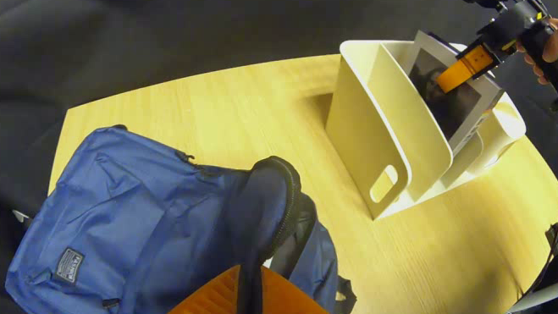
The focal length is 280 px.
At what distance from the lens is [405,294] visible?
32.1 cm

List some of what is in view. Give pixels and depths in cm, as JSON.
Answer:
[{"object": "blue schoolbag", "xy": [126, 233], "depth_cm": 25.9}, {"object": "shelved book", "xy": [469, 106], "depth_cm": 29.9}, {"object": "wooden table", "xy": [211, 114], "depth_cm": 51.5}]

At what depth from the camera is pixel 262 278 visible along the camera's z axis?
0.405 ft

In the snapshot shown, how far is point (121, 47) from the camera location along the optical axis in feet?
1.399

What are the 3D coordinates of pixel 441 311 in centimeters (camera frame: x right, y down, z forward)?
(27.1, 26.9, 29.8)

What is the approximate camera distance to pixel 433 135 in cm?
33.4

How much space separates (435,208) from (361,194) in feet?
0.492

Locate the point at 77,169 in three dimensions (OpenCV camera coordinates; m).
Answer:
(-0.266, 0.018, 0.285)

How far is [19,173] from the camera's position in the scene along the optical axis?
17.77 inches

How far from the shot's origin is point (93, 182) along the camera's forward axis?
28.2 cm

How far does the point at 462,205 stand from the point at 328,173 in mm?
279

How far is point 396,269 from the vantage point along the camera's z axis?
34.5cm

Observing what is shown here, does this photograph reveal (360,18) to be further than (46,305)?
Yes

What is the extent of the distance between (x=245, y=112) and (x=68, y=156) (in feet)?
1.292

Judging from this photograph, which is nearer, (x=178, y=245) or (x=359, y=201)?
(x=178, y=245)

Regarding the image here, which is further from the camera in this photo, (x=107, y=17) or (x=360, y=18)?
(x=360, y=18)

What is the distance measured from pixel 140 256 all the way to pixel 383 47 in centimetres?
48.1

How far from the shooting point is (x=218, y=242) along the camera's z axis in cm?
28.7
